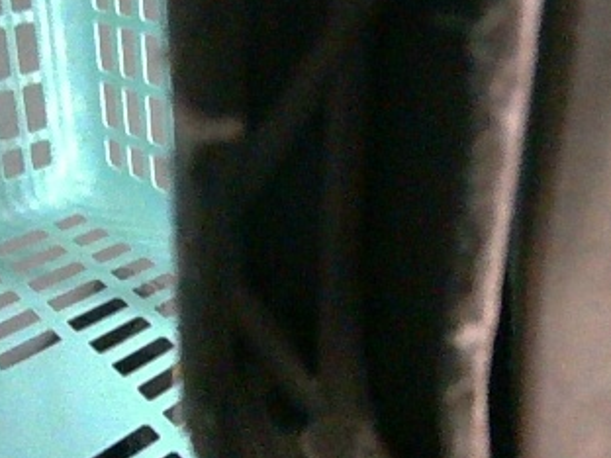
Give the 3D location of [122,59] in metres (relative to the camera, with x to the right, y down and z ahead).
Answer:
(-0.077, -0.071, 0.325)

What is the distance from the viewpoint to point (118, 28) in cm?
31.9

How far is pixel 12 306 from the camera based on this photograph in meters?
0.304

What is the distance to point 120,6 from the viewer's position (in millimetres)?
314

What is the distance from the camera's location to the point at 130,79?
0.326 metres

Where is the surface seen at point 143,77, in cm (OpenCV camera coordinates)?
(-6.7, -6.3, 32.0)

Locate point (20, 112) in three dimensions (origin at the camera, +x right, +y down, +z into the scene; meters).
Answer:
(-0.122, -0.050, 0.335)

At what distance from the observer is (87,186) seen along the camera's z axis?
361 mm

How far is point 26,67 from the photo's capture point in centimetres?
32.7

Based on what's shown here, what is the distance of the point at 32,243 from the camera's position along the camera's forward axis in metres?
0.337

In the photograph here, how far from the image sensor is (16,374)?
0.277m

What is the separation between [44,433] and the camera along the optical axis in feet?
0.850
